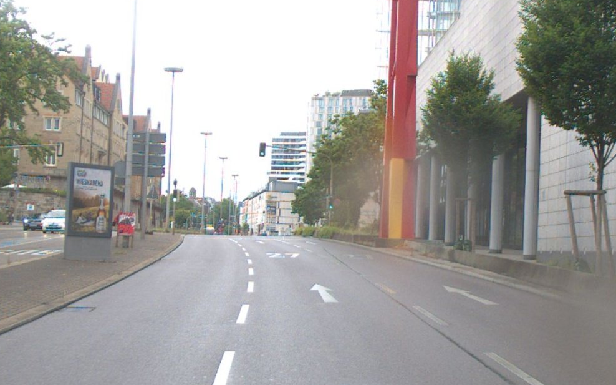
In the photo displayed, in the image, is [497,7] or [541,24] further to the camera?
[497,7]

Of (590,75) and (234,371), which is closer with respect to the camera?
(234,371)

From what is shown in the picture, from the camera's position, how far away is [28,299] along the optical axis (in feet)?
54.7

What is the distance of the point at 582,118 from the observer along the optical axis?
21726mm

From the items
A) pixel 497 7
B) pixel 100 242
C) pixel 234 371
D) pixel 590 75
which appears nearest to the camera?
pixel 234 371

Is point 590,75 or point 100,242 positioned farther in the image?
point 100,242

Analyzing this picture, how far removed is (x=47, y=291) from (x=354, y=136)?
47437 mm

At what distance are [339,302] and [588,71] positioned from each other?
7117 millimetres

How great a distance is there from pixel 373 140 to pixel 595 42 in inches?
1747

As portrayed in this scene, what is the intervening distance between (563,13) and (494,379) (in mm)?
13293

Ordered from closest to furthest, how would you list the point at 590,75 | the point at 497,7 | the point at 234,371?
the point at 234,371 < the point at 590,75 < the point at 497,7

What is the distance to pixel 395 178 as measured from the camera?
5021cm

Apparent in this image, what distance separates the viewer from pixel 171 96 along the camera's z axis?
250 feet

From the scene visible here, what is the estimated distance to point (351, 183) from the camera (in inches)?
3089

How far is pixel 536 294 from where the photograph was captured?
68.1 ft

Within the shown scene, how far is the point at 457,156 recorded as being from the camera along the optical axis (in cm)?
3703

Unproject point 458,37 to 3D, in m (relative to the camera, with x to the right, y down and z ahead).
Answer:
(9.66, -9.48, 64.50)

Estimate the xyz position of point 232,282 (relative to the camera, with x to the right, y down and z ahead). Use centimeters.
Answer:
(-171, 198, 2313)

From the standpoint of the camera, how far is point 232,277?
84.1ft

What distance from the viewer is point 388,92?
178ft

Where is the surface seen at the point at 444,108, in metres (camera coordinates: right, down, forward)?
(5.04, -2.93, 36.98)

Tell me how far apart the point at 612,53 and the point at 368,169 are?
152 ft

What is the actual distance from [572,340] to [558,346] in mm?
464
